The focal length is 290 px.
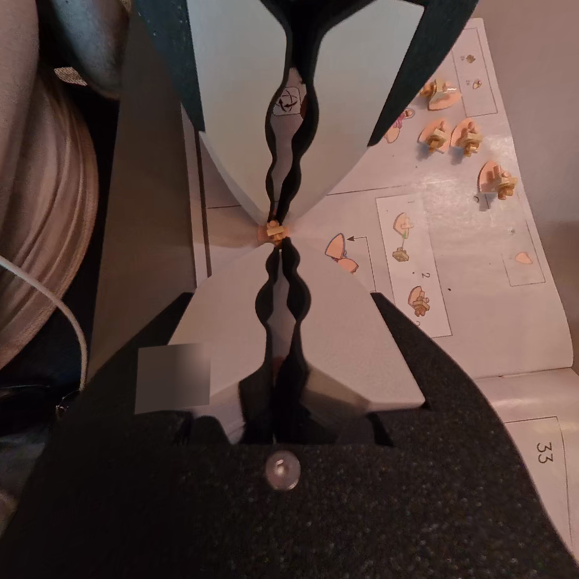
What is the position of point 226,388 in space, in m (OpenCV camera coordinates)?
(-0.014, 0.022, 0.068)

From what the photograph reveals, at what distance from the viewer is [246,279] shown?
0.330 ft

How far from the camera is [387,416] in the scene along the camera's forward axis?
0.064 m

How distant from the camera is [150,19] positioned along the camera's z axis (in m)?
0.069

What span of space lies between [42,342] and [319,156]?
202 millimetres

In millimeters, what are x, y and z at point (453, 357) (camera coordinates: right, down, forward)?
(80, 32, 147)

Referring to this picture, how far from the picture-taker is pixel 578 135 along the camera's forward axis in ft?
0.519

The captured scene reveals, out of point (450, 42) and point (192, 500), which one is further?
point (450, 42)

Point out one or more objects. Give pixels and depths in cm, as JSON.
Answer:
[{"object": "grey table", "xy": [578, 13], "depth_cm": 16.4}]

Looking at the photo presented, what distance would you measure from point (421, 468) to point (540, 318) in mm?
142

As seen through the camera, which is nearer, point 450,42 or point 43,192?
point 450,42

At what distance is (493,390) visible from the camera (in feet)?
0.480

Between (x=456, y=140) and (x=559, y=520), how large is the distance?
0.188 meters

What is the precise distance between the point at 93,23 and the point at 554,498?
0.319 m

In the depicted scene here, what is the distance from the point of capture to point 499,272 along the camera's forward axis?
151 millimetres

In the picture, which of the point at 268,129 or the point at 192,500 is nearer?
the point at 192,500

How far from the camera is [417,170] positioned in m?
0.154

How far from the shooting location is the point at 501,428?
6.3cm
